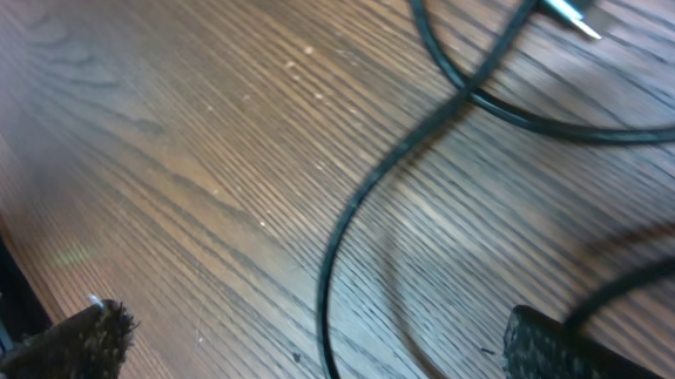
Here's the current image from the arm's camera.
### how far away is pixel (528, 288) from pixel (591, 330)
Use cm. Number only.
2.0

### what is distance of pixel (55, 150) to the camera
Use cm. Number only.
26.3

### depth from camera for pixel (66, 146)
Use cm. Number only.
25.6

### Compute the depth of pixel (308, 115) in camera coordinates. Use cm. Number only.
16.1

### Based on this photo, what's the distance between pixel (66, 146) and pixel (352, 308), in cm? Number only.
23.2

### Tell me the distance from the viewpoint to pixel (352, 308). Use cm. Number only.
16.1

